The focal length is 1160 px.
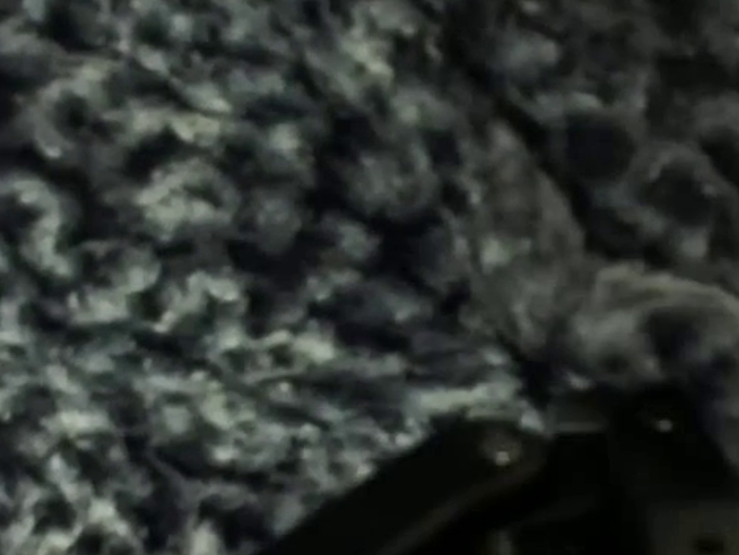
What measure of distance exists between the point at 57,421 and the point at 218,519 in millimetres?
30

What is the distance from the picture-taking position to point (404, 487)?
113 mm

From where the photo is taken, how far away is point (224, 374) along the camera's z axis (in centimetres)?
16.8

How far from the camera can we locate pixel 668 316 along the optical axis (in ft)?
0.41

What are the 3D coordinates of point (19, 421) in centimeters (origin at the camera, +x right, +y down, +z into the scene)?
(-5.4, 2.2, 18.6)

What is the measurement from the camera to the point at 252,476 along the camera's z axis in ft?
0.56

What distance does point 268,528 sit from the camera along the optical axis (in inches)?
6.77

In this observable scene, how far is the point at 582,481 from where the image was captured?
122 millimetres

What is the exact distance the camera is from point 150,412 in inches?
6.93

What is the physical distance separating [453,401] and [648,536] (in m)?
0.06

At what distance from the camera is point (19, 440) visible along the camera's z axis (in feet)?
0.61

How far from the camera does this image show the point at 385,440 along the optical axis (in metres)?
0.16

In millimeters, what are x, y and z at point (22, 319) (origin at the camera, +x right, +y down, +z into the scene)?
(-51, 6, 179)

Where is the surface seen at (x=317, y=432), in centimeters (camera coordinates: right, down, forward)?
(-0.7, 2.2, 16.5)
